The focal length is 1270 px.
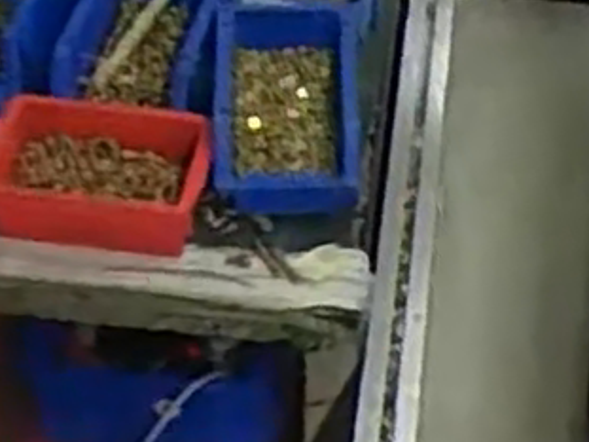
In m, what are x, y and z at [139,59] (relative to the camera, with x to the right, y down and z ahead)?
(-0.118, -0.123, 0.982)

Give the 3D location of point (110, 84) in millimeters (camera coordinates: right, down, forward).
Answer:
(-132, -99, 934)

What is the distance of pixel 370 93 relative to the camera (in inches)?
38.98

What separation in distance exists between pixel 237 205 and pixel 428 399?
0.189 meters

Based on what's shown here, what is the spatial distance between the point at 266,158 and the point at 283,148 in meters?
0.014

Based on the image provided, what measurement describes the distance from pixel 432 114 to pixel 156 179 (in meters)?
0.241

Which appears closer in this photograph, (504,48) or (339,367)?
(339,367)

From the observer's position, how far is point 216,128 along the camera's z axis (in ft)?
2.925

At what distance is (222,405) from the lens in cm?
103.0

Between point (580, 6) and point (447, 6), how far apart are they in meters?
0.116

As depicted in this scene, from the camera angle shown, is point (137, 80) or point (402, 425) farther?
point (137, 80)

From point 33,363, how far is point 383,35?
0.388m

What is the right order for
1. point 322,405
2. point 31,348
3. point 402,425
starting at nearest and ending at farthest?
point 402,425
point 322,405
point 31,348

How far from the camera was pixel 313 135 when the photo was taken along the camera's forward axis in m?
0.907

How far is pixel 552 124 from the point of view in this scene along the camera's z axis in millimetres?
1023

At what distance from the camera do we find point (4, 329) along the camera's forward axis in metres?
1.036

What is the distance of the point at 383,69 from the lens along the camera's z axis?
1010 millimetres

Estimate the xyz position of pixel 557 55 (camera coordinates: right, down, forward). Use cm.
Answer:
(22.4, -14.0, 106.8)

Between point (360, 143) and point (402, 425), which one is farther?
point (360, 143)

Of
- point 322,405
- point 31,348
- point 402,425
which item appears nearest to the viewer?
point 402,425

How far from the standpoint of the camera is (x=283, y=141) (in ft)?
2.970

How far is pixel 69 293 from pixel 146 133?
0.406ft

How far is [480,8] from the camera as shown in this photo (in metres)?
1.091
